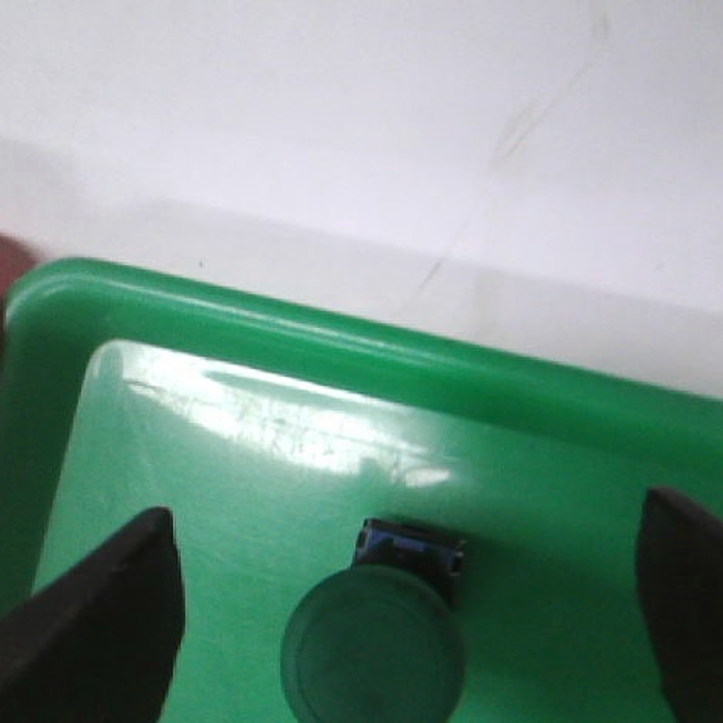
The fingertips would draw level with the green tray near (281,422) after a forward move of 4.5 in.
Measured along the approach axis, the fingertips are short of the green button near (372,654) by 0.9 in.
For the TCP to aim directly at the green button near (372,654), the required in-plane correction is 0.3 in to the left and 1.6 in down.
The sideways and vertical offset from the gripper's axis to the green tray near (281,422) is 1.6 in to the left and 1.3 in down.
